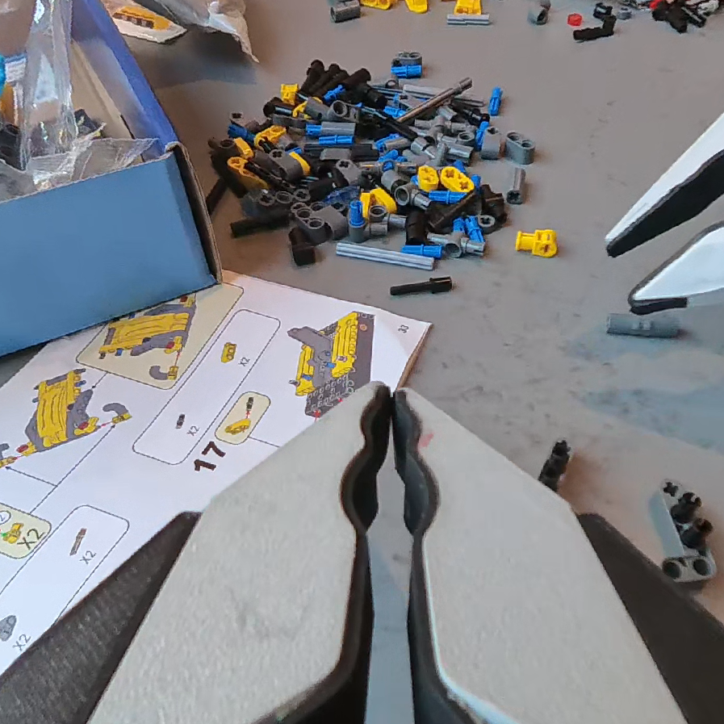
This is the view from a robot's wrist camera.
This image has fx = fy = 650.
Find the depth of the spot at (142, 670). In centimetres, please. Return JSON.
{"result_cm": 6.9}

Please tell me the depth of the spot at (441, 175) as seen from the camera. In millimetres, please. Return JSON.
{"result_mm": 289}

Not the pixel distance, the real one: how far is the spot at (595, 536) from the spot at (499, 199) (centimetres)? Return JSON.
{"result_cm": 21.0}

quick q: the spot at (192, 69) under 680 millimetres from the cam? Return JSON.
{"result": true}

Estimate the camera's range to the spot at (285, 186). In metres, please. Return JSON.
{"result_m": 0.292}

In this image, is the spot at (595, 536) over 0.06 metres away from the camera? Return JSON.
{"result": true}

